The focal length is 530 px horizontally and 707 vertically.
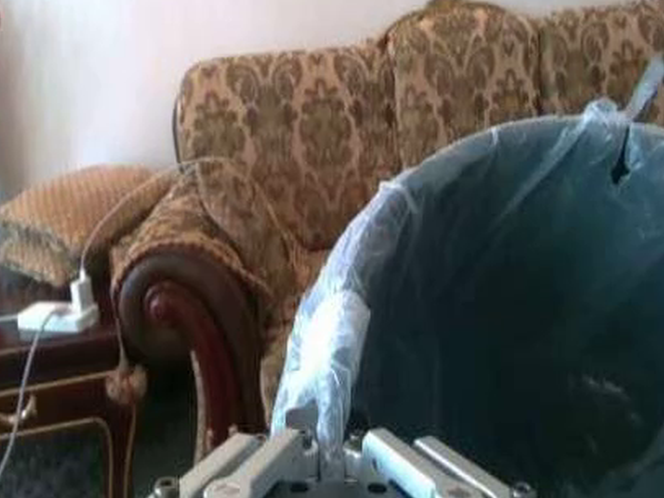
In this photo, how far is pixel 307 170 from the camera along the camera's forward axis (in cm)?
184.5

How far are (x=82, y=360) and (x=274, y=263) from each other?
20.75 inches

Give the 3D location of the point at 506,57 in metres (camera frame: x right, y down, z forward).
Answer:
(0.628, -0.522, 1.957)

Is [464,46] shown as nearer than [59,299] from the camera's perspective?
No

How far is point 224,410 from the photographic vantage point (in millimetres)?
1315

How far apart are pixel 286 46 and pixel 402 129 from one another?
0.552 meters

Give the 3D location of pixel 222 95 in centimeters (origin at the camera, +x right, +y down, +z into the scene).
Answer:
(-38.1, -39.8, 179.6)

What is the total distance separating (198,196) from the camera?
1418 mm

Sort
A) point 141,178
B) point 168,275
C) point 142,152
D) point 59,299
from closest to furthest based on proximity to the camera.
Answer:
point 168,275, point 59,299, point 141,178, point 142,152

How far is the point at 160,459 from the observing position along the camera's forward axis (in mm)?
1440

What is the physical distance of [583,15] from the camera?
2.022 m

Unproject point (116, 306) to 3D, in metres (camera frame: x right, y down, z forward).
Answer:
(-0.519, 0.101, 1.235)

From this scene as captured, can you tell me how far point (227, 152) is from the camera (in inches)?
69.54

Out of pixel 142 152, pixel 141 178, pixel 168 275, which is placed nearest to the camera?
pixel 168 275

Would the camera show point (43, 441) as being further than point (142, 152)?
No

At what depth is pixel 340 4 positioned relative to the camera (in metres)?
2.117

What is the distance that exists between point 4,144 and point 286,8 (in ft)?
3.846

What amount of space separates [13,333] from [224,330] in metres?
0.571

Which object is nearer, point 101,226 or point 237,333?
point 237,333

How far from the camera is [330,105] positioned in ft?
6.116

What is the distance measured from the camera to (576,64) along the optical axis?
1.990 metres

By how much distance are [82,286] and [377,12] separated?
1.413 m

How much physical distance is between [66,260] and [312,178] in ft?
2.682
